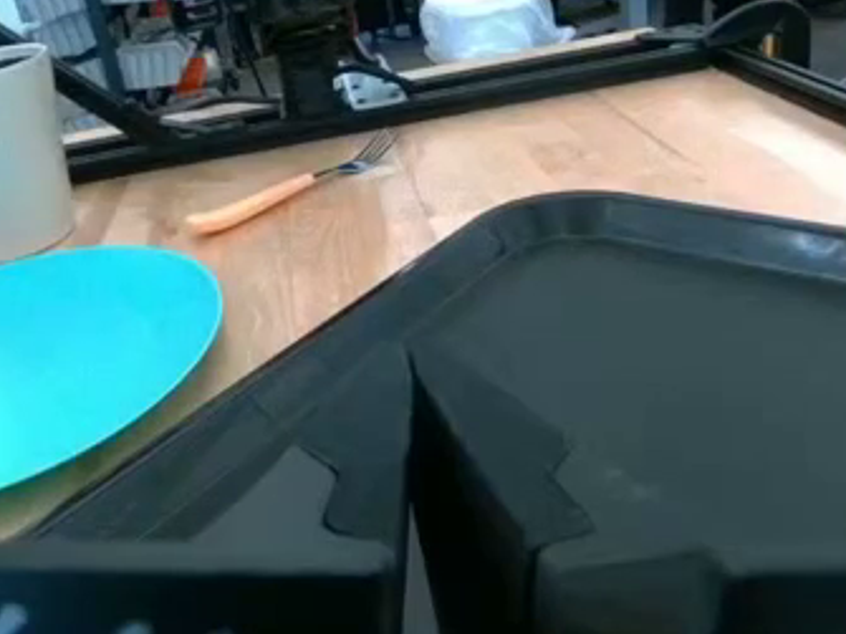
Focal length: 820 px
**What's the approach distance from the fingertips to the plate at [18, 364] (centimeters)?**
Close to 30.1cm.

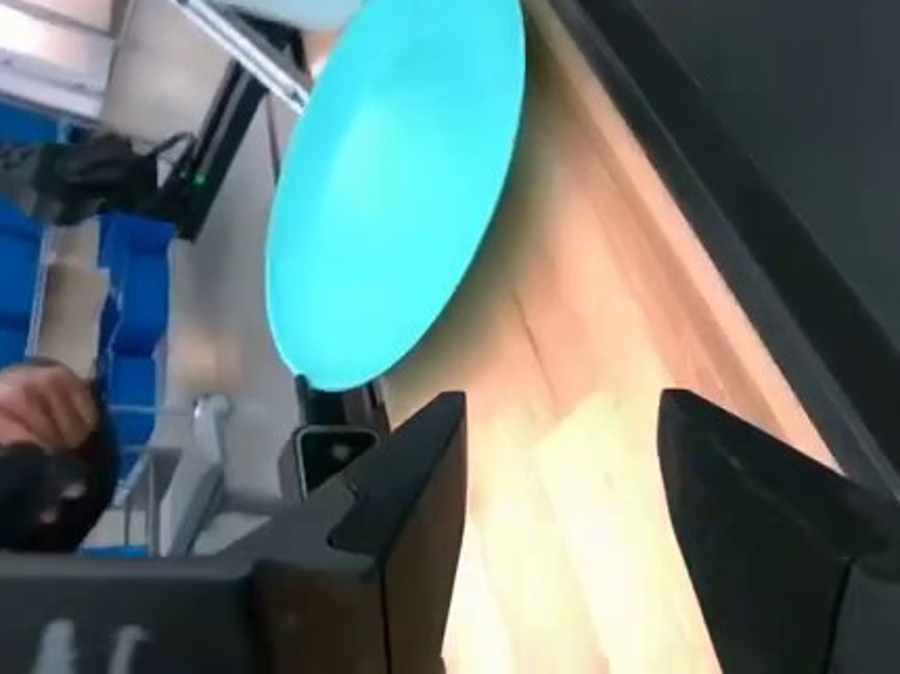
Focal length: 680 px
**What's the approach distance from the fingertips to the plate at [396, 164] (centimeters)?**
Close to 30.1cm.

